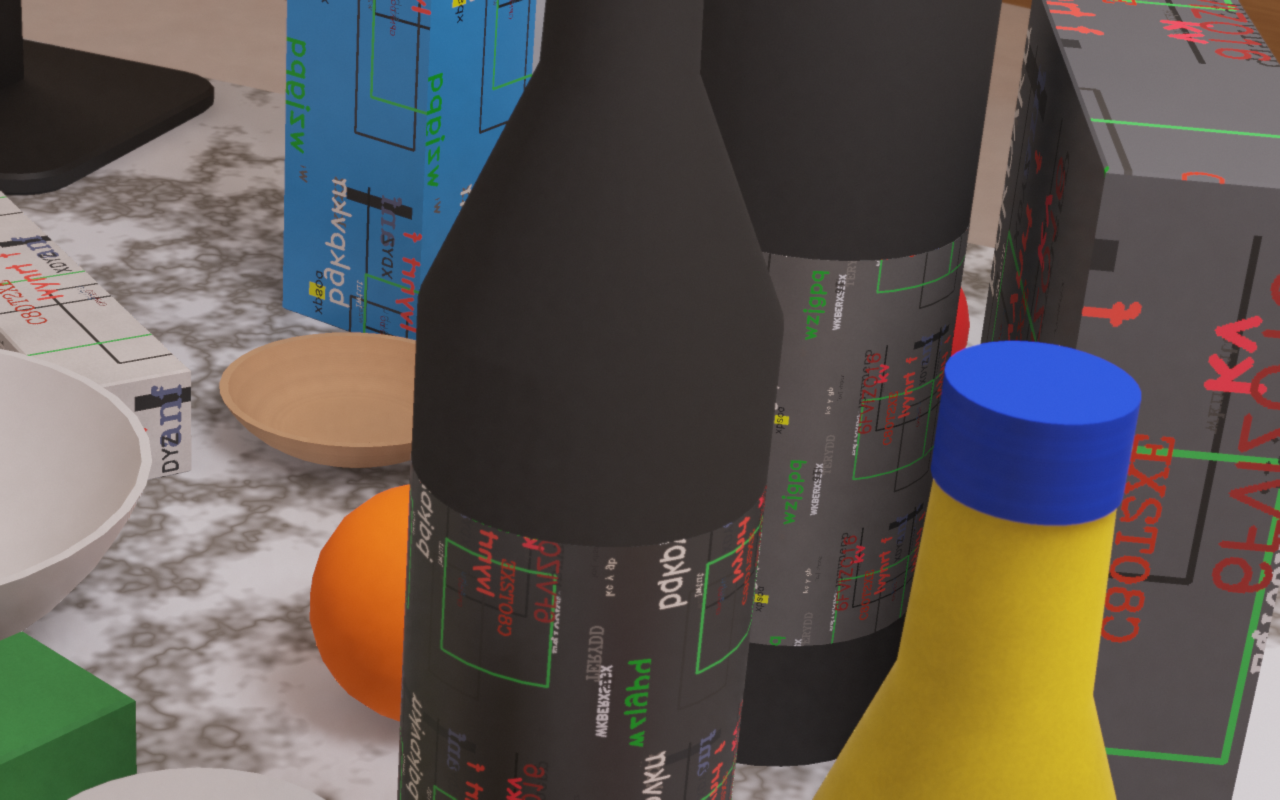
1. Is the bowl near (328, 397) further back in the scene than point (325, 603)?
yes
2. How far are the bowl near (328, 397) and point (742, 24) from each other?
roughly 12.5 inches
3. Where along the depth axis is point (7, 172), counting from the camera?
roughly 40.4 inches
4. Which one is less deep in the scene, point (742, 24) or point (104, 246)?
point (742, 24)
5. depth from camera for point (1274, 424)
roughly 22.5 inches
